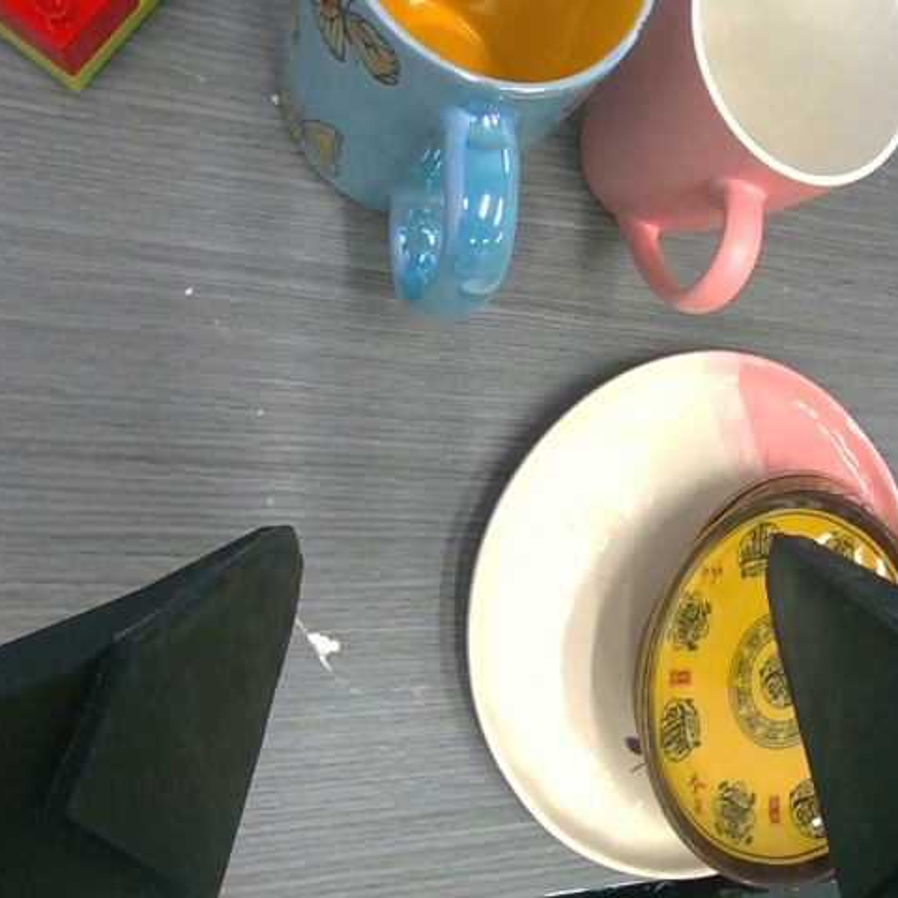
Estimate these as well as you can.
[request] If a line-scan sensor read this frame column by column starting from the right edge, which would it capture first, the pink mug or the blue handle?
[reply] the pink mug
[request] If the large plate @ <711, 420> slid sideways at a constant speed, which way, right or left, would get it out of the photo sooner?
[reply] right
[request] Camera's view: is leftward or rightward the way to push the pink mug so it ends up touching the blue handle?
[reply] leftward
